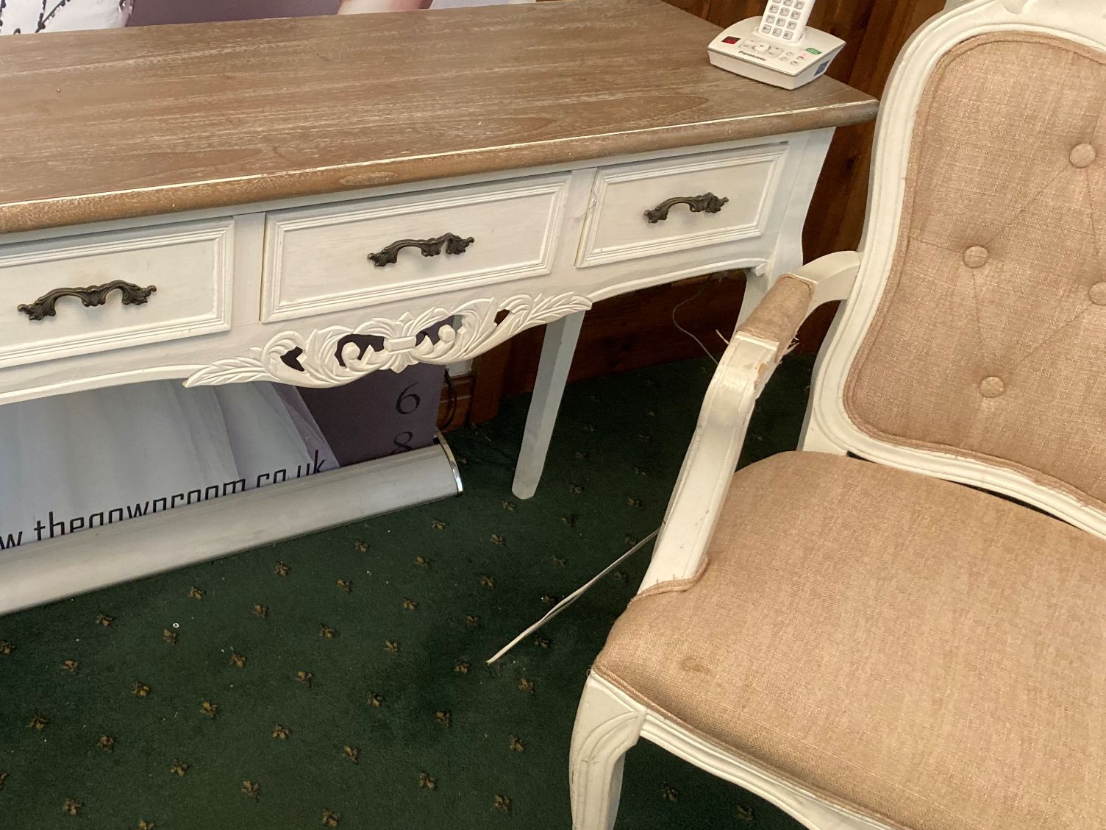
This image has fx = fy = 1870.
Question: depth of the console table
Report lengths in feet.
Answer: 5.4 ft.

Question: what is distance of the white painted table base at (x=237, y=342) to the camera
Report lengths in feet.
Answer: 5.7 ft.

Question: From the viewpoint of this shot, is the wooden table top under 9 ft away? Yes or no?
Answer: Yes.

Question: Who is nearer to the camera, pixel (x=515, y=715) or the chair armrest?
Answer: The chair armrest.

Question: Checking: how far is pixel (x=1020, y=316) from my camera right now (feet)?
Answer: 5.9 ft.

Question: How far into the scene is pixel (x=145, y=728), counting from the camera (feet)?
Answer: 6.8 ft.

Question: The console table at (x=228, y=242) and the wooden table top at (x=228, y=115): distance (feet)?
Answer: 0.5 ft.

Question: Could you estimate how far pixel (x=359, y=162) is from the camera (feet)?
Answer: 5.4 ft.

